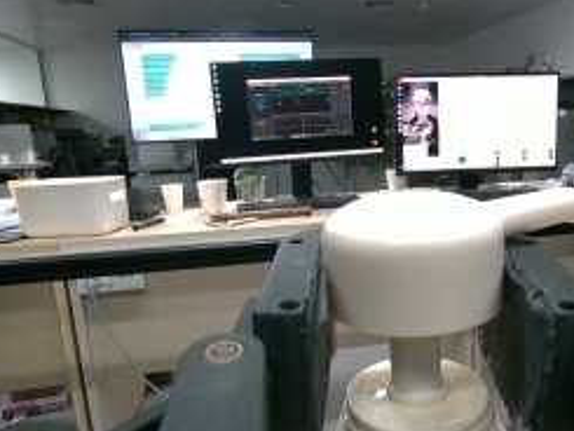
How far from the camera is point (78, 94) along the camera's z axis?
239.11 inches

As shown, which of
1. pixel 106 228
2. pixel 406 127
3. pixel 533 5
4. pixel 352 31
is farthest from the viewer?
pixel 352 31

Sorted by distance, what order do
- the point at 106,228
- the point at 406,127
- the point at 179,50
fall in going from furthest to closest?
the point at 179,50 → the point at 406,127 → the point at 106,228

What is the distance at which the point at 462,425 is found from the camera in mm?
85

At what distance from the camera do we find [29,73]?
20.041 feet

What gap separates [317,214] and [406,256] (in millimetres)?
1476

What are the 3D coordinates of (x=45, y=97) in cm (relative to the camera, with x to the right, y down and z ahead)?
(-263.6, -130.7, 615.2)

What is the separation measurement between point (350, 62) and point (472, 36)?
192.27 inches

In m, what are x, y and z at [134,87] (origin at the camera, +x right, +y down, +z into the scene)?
(-1.035, -0.884, 3.766)

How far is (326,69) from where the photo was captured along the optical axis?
1.74m

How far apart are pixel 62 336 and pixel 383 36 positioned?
17.418 feet

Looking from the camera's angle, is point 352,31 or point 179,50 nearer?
point 179,50

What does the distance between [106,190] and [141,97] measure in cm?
248.9

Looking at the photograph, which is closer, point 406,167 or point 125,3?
point 406,167

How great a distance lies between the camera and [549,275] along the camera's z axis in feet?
0.26

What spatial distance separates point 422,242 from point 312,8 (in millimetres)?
5537

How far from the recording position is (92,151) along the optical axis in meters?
5.98

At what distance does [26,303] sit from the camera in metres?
1.47

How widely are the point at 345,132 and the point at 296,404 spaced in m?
1.74

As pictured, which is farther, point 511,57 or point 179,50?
point 511,57

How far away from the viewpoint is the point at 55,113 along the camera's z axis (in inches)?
238.84

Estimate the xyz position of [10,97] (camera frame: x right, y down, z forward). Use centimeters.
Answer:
(-286.1, -123.6, 587.6)

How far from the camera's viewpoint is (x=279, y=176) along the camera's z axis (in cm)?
192.0
